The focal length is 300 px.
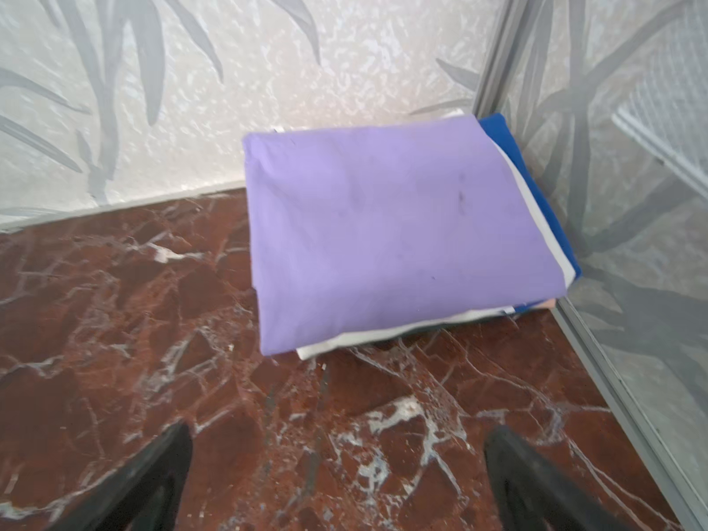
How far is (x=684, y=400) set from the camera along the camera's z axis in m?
0.285

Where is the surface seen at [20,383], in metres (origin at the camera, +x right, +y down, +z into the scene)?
(-0.351, 0.116, 0.289)

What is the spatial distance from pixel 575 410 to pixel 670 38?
0.968ft

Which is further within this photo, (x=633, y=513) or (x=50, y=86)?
(x=50, y=86)

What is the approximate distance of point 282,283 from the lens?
23.3cm

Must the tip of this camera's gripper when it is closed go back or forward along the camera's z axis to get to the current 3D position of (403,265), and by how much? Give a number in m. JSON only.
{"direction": "forward", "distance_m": 0.141}

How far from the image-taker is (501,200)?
268 millimetres

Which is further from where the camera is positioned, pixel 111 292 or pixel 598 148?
pixel 111 292

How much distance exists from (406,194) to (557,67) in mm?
249

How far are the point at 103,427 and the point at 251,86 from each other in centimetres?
39.7

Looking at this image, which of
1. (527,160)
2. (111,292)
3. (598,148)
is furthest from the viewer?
(527,160)

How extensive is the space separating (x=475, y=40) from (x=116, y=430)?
58.7 centimetres

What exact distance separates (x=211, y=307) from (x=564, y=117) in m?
0.452

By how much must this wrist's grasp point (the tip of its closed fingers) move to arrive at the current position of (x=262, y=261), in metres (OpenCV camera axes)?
(-0.069, -0.054, 0.148)

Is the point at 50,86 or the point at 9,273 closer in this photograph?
the point at 50,86

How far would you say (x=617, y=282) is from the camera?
328 millimetres

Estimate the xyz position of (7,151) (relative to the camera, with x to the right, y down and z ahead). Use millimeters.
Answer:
(-466, -144, 371)

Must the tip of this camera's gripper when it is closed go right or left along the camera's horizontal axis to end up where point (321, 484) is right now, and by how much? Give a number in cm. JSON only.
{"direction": "left", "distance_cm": 2.1}

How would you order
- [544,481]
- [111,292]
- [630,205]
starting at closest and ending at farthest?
1. [544,481]
2. [630,205]
3. [111,292]

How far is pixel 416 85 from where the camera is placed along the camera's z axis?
436mm

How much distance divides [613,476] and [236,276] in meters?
0.397

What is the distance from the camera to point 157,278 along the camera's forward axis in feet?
1.175

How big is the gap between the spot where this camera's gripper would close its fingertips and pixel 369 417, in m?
0.200

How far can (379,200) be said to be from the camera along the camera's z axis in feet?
0.880

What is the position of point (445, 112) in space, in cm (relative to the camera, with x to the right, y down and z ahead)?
(13.9, -22.3, 47.8)

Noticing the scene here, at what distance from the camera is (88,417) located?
272 millimetres

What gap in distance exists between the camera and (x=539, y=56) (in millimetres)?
375
